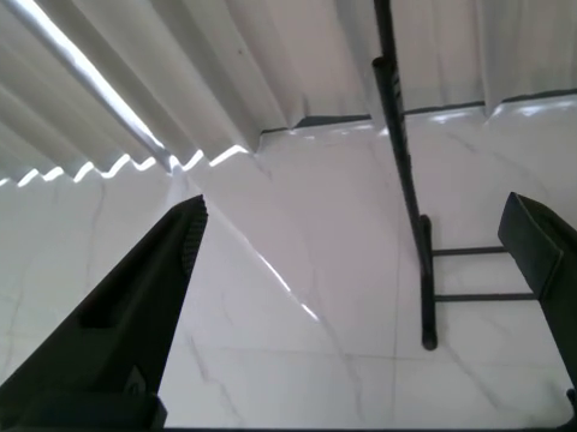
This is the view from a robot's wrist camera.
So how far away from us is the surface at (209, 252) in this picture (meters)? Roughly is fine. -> 1.42
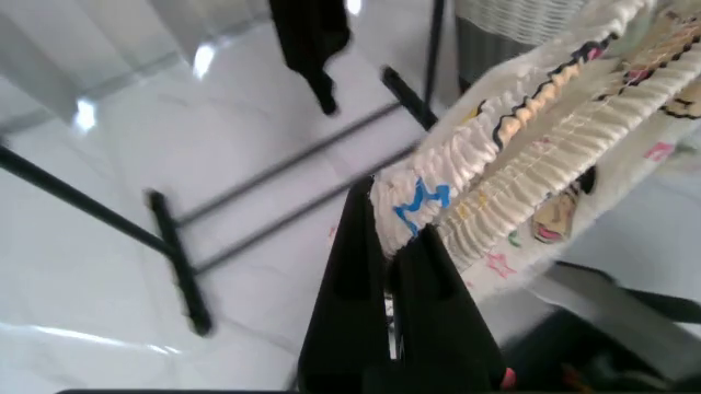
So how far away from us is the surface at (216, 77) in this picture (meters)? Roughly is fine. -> 1.11
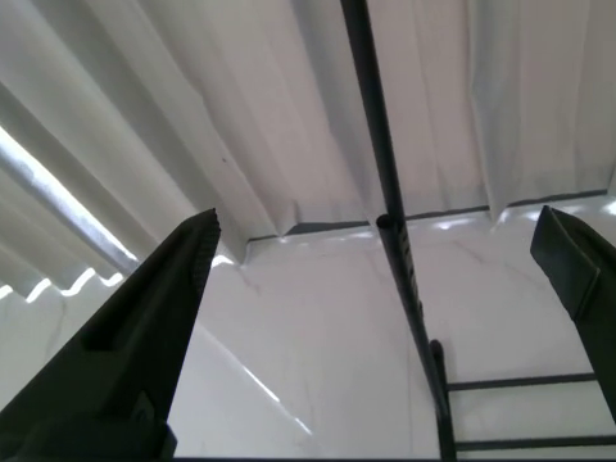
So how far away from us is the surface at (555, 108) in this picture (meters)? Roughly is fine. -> 1.11
